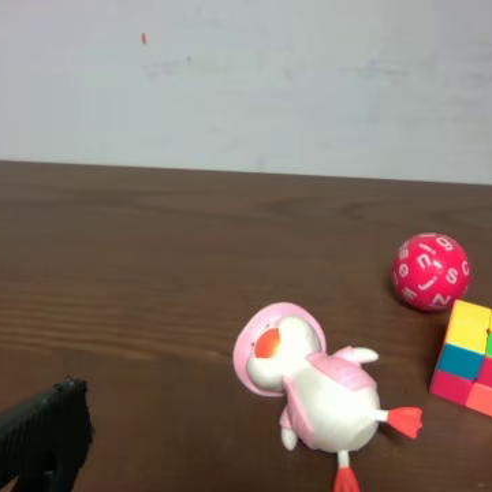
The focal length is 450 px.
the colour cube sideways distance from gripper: 4.5 inches right
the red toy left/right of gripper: right
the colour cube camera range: 10.9 inches
